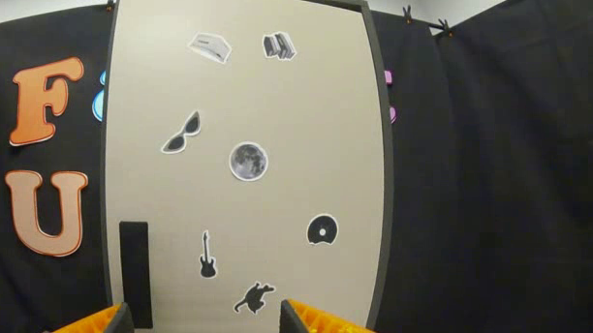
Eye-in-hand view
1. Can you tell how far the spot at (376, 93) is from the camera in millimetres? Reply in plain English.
Approximately 396 mm.
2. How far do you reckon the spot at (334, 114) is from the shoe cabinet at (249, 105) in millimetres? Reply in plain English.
~103 mm
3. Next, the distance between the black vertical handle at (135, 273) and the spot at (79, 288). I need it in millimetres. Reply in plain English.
My estimate is 645 mm.
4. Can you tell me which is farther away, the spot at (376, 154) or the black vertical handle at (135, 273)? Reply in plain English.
The spot at (376, 154) is farther.
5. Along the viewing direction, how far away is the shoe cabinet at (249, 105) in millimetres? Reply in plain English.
Around 348 mm.
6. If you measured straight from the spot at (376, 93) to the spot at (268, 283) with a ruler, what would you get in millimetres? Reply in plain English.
~297 mm
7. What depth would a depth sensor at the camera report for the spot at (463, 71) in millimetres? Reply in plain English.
That's 1100 mm.
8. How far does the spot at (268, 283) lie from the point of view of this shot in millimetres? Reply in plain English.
345 mm from the camera.
